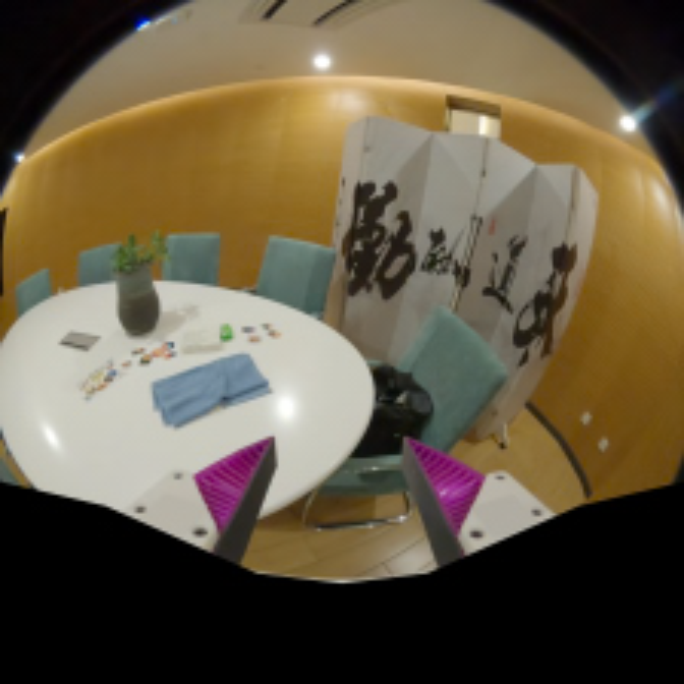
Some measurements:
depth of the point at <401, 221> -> Approx. 157 cm.
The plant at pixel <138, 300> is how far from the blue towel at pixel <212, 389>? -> Approx. 51 cm.
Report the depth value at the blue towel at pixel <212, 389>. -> Approx. 68 cm.
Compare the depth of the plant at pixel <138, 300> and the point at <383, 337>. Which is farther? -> The point at <383, 337>.
